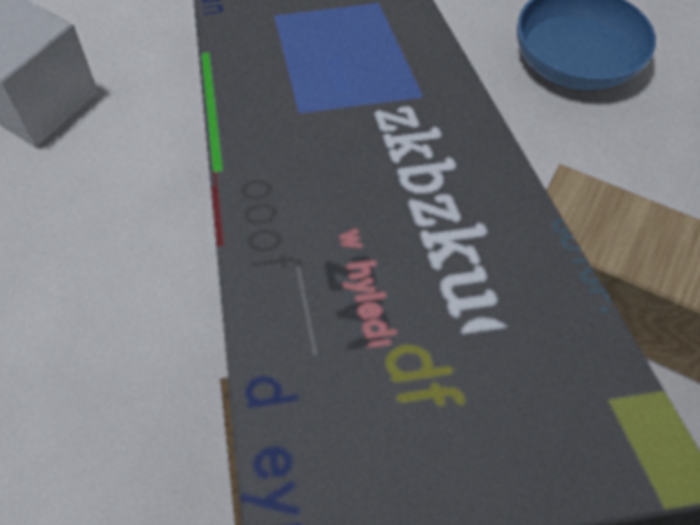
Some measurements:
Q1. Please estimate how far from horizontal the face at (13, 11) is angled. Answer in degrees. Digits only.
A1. 0

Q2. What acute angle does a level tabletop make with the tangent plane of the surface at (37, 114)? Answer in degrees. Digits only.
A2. 90

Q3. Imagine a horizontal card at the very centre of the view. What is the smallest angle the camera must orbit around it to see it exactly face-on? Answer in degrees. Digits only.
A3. 31

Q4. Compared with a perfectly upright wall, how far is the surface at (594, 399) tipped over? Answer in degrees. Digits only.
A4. 78

